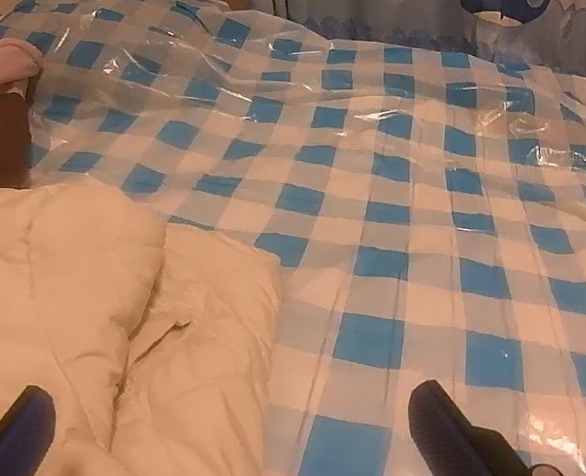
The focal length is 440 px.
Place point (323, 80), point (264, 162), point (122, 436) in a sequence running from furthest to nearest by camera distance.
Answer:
point (323, 80), point (264, 162), point (122, 436)

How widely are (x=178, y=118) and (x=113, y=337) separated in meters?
0.530

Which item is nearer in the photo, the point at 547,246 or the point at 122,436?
the point at 122,436

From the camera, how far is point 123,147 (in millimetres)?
604

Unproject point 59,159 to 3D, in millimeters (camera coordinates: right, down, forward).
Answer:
(-347, -125, 582)

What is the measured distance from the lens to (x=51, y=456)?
136 mm

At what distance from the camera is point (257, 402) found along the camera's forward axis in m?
0.225

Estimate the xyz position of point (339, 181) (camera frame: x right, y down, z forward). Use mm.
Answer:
(63, -75, 578)

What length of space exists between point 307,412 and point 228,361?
3.29 inches

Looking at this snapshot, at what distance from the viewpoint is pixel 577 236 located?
19.24 inches

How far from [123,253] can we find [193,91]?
518 mm

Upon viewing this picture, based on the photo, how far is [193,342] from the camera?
0.240m

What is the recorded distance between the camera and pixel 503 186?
1.916 ft

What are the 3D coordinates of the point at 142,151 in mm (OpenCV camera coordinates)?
(-216, -130, 602)

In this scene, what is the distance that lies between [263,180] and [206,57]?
28.9 cm

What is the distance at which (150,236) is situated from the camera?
0.861 ft

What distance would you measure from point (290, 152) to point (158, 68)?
10.82 inches

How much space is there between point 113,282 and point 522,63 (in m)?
0.939

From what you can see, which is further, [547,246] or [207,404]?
[547,246]

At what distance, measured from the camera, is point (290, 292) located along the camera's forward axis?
15.49 inches

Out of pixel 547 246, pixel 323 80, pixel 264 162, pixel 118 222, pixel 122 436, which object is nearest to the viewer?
pixel 122 436

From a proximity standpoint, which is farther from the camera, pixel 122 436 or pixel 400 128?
pixel 400 128

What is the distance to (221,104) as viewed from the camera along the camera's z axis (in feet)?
2.281
